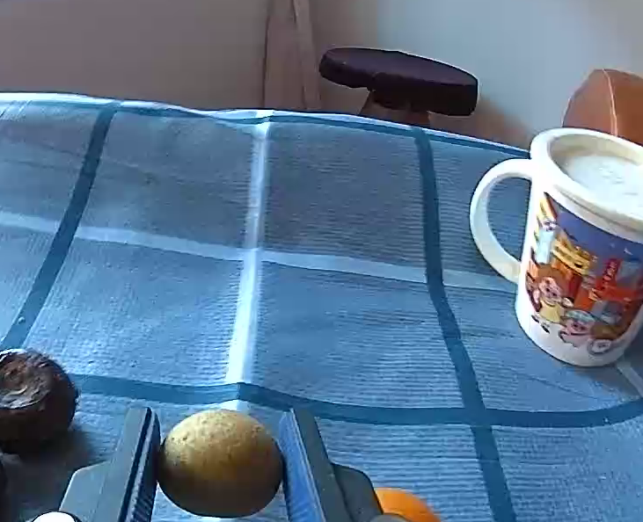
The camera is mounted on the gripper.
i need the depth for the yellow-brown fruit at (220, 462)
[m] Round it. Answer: The depth is 0.10 m.
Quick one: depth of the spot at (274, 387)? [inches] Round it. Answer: 8 in from the camera.
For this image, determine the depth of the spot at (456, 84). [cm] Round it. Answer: I'd estimate 180 cm.
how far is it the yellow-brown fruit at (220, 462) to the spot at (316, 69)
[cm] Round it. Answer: roughly 238 cm
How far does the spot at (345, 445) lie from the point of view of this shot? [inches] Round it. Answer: Roughly 8 in from the viewpoint.
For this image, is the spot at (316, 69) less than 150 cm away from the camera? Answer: no
